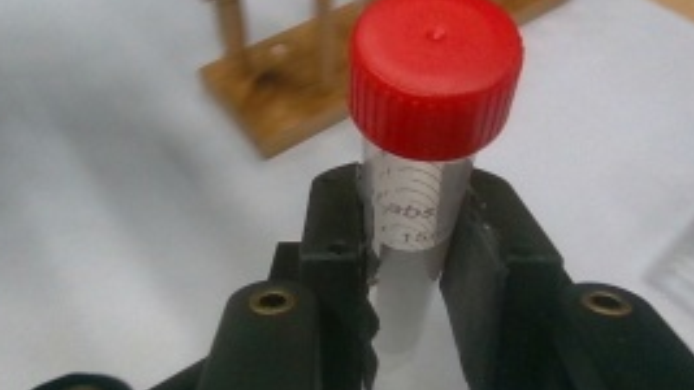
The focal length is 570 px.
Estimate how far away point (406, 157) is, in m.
0.061
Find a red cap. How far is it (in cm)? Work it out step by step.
Pixel: (437, 45)
Opposite edges: (353, 69), (516, 76)
Size in the image = √((516 − 353)² + (76 − 69)²) = 163 px
True size ≈ 1.6 cm
Depth = focal length × true size ÷ size in the image = 570 × 1.6 ÷ 163 = 5.6 cm
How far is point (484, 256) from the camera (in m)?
0.075
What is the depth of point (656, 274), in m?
0.246
